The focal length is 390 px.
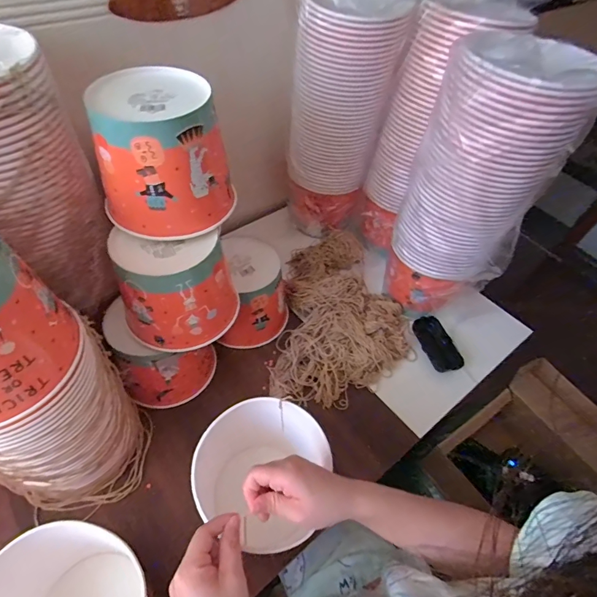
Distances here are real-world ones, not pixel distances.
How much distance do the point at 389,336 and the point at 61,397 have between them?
514 millimetres

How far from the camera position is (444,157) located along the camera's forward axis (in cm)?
53.3

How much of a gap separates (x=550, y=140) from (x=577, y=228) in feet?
1.36

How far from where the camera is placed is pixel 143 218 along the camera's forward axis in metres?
0.45

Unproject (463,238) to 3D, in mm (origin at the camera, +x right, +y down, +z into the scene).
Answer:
(247, -89, 599)

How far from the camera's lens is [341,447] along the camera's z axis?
2.044 feet

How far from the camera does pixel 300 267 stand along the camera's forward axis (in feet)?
2.60

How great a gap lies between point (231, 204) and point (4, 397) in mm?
321

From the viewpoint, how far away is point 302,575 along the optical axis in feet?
1.86

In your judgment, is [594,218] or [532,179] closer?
[532,179]

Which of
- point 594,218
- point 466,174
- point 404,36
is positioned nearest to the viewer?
point 466,174

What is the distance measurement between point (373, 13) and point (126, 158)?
439 mm

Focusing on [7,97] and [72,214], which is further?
[72,214]

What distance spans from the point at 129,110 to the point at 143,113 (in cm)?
1.6

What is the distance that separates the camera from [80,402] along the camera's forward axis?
1.343 ft

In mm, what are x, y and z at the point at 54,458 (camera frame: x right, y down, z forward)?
(-273, 179, 412)

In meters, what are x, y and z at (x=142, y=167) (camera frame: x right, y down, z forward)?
(-0.161, -0.134, 0.394)

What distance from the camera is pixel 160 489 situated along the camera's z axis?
544 mm

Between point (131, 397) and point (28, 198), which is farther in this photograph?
point (131, 397)

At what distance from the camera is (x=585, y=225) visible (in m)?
0.80

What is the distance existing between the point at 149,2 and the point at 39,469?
0.60m

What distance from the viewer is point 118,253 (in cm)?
44.7

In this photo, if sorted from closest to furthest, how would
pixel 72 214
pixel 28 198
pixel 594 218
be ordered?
pixel 28 198, pixel 72 214, pixel 594 218
